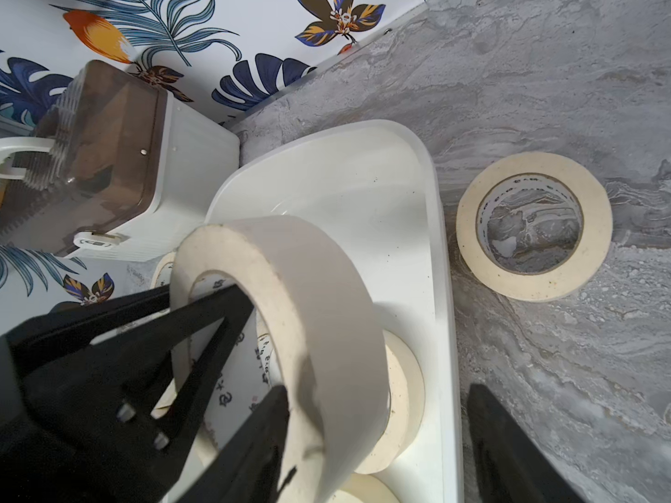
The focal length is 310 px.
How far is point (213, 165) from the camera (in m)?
0.508
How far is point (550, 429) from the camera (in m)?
0.245
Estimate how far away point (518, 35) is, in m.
0.334
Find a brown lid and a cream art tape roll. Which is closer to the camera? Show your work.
Brown lid: at (87, 186), depth ≈ 39.0 cm
Cream art tape roll: at (534, 169), depth ≈ 25.9 cm
Depths: 25.9 < 39.0
Answer: cream art tape roll
